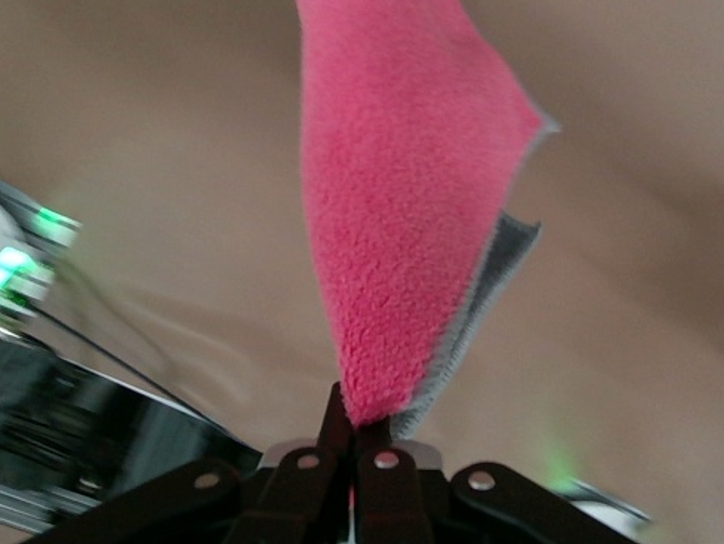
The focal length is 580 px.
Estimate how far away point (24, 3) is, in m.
0.514
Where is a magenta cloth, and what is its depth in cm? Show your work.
Pixel: (419, 126)
Opposite edges: (303, 168), (522, 159)
Apparent size = sqrt((522 - 303)^2 + (168 - 159)^2) = 219 px
Actual size: about 6.3 cm
Depth = focal length * actual size / apparent size = 580 * 6.3 / 219 = 16.7 cm
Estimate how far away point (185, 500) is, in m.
0.103
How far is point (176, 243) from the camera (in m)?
0.675
